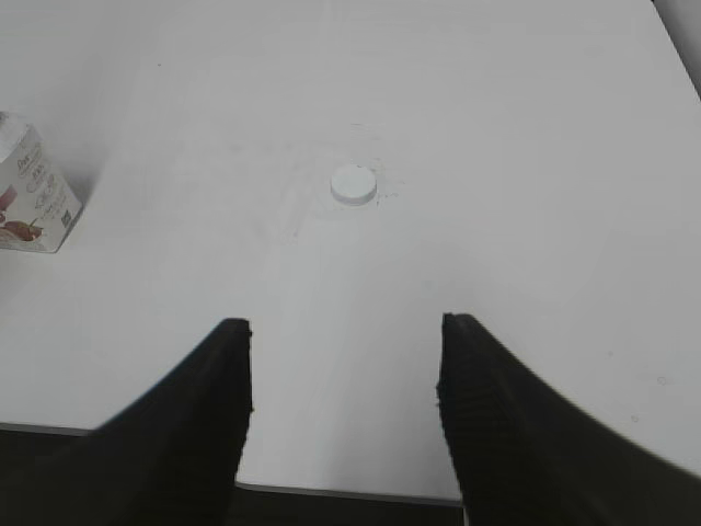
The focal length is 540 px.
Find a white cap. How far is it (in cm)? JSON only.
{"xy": [354, 183], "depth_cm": 45.0}
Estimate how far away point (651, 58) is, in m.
0.561
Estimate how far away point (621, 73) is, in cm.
54.6
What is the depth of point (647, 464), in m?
0.068
